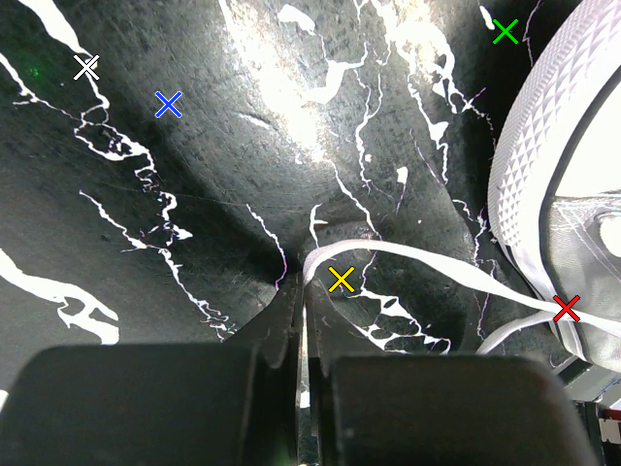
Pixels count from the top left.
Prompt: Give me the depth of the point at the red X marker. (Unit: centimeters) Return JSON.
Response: {"answer_cm": 20.2}

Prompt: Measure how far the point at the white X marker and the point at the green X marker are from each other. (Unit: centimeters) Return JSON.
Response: {"answer_cm": 13.4}

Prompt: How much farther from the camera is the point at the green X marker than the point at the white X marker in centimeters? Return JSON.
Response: {"answer_cm": 4.0}

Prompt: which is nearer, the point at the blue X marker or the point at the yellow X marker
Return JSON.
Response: {"answer": "point at the blue X marker"}

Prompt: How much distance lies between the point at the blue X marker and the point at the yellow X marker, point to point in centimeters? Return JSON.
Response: {"answer_cm": 9.5}

